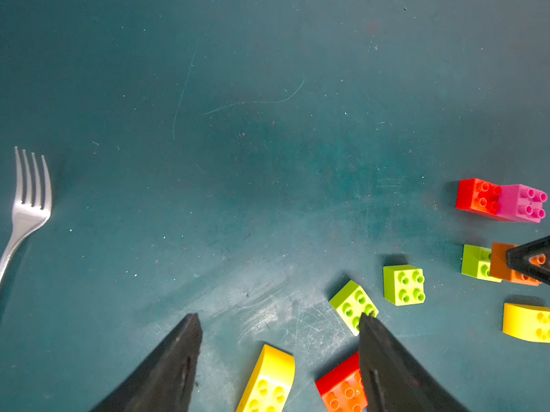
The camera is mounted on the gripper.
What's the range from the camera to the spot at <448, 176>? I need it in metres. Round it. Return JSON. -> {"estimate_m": 0.25}
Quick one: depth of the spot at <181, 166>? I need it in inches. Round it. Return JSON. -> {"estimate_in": 8}
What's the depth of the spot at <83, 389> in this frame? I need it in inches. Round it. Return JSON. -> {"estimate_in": 8}
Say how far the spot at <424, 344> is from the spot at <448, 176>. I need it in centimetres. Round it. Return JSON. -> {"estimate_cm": 17}
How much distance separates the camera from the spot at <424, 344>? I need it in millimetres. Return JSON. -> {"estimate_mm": 243}
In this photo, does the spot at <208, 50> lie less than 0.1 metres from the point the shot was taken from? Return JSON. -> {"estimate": false}
